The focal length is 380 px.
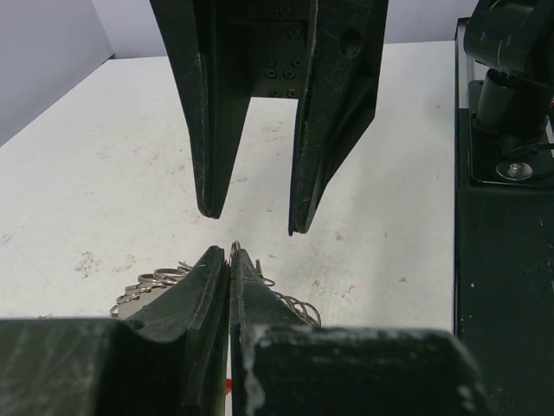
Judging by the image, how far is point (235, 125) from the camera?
188 millimetres

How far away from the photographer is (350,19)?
133 millimetres

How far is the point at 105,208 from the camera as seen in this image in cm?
44.6

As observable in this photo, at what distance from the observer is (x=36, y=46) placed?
0.690 metres

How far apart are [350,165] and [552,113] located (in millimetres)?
236

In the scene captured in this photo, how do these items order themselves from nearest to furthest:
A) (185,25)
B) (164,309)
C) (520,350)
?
(164,309) < (185,25) < (520,350)

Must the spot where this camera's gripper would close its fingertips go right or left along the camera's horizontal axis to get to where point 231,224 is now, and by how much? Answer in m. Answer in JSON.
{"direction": "left", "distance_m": 0.030}

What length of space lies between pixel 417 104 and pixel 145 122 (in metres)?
0.399

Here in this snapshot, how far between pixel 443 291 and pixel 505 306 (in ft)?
0.137

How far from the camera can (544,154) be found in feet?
1.286

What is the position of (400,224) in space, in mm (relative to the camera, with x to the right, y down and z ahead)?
(115, 16, 364)

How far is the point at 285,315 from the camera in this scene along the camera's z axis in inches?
3.16

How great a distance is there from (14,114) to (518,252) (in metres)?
0.806

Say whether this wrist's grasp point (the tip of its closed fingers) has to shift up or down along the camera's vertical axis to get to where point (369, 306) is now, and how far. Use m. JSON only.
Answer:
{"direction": "down", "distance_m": 0.060}

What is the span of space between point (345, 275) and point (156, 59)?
2.152 ft

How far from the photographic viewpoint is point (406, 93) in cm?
52.7

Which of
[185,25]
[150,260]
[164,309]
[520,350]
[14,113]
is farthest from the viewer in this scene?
[14,113]

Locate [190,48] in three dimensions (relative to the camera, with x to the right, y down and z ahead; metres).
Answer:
(-0.035, -0.065, 0.149)

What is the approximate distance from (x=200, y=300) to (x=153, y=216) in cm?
35.7

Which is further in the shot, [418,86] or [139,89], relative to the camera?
[139,89]

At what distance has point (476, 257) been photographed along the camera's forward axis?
0.327m

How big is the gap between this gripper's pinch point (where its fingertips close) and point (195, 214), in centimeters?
27.7

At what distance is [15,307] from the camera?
1.163 feet

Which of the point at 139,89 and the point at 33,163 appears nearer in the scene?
the point at 33,163

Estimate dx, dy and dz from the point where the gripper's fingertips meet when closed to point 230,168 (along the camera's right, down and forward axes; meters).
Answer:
(-0.005, -0.039, 0.042)

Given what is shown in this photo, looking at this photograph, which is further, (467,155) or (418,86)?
(418,86)

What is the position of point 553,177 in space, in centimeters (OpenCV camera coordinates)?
(25.6, -2.9, 37.2)
